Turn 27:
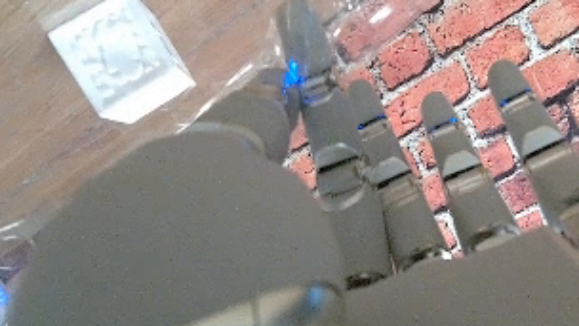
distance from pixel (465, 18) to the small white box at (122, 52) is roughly 0.503 m
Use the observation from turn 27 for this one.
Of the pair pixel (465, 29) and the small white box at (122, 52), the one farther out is pixel (465, 29).
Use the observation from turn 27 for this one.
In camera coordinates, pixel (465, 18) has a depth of 0.616 m.
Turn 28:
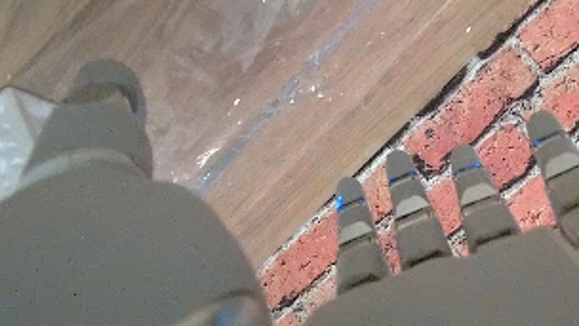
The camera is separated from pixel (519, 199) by 0.469 m.
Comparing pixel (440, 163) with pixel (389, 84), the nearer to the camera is pixel (389, 84).
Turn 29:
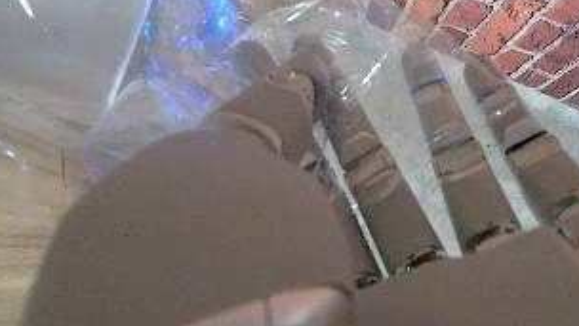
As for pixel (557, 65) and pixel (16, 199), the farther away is pixel (557, 65).
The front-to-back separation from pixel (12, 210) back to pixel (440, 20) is 0.531 m.
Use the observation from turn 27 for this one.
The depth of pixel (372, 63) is 0.674 m.
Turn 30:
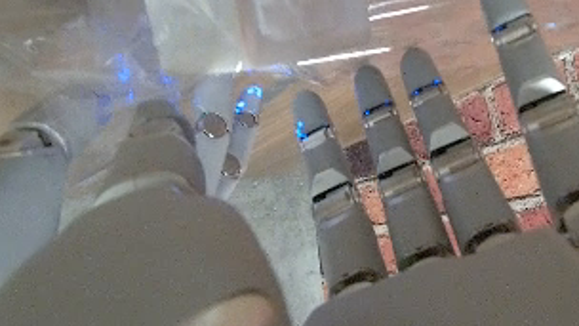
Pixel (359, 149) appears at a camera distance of 0.682 m.
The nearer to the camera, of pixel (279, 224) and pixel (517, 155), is pixel (517, 155).
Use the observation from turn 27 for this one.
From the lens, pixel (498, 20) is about 0.602 m away.
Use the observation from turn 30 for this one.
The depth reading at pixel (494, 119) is 0.467 m.
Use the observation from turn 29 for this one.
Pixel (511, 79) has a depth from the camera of 0.851 m.
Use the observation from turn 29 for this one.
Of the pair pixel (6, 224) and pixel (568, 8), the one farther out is pixel (568, 8).
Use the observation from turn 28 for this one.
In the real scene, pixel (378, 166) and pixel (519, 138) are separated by 0.184 m, point to point.
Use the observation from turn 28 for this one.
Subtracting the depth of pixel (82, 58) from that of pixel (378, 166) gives 0.346 m.
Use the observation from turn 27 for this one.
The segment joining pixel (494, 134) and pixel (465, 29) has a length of 0.161 m.
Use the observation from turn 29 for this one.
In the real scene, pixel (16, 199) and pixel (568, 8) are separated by 0.731 m, point to point.
